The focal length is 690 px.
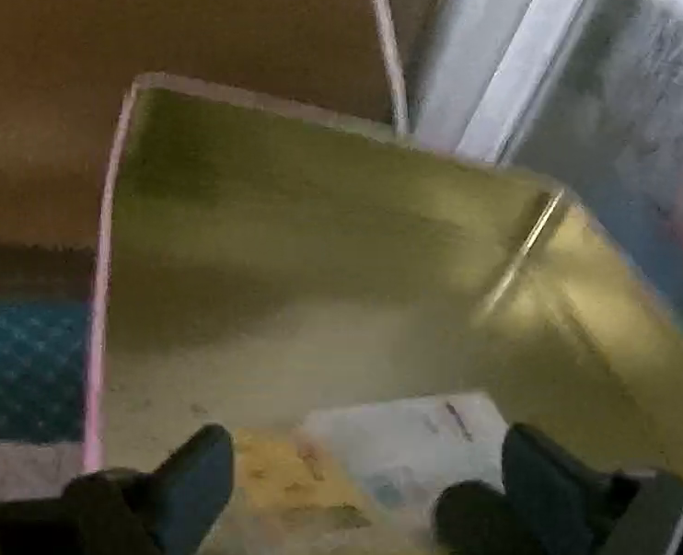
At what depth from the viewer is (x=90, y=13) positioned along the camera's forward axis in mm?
340

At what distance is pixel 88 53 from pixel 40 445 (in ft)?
0.738

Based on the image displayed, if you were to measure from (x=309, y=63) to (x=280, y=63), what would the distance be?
21mm

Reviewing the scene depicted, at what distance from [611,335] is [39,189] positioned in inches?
14.06

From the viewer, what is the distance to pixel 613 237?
0.488 meters

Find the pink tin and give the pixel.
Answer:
(98, 292)

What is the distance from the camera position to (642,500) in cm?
8.8

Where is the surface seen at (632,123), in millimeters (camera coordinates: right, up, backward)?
(214, 114, -464)

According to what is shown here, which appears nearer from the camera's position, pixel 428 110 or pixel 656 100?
pixel 656 100

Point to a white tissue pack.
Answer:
[409, 438]

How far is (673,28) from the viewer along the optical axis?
16.77 inches

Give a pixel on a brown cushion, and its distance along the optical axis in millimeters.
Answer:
(142, 15), 356 millimeters

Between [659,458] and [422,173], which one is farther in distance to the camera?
[422,173]

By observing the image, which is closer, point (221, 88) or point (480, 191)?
point (221, 88)

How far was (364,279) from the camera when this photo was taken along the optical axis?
15.43 inches

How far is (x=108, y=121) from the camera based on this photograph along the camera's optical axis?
385 mm

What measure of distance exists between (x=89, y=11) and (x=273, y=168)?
0.469 ft

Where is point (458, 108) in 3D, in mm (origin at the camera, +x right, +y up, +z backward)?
(98, 143, -559)

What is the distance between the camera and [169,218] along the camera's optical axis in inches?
14.57

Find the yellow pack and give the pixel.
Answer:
(324, 521)

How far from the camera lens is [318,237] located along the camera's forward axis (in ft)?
1.332
